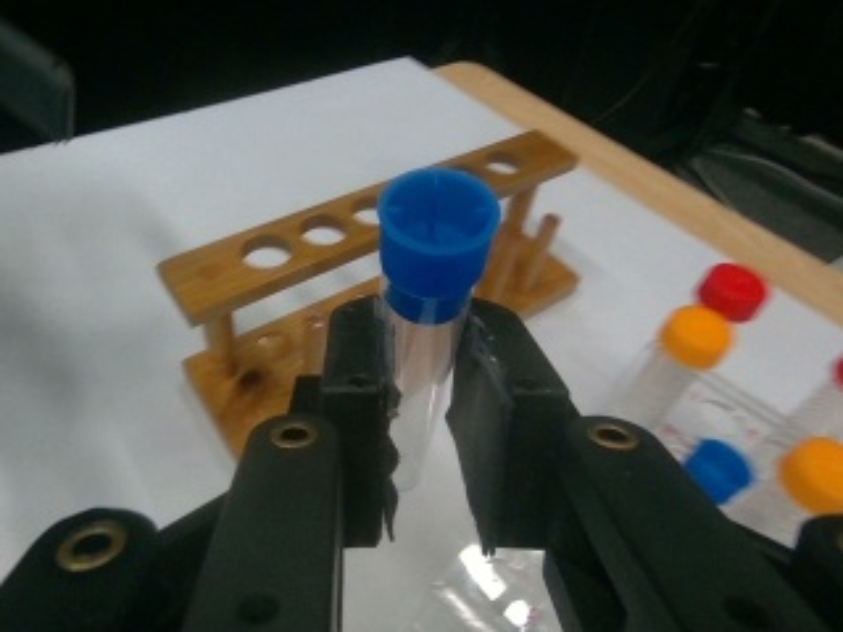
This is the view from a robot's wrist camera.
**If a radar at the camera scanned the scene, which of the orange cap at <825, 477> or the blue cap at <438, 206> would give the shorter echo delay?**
The blue cap.

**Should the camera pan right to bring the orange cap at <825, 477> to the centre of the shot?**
Yes.

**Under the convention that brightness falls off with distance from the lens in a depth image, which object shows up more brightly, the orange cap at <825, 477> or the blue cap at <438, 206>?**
The blue cap.

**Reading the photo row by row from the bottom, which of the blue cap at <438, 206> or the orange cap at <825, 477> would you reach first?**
The orange cap.

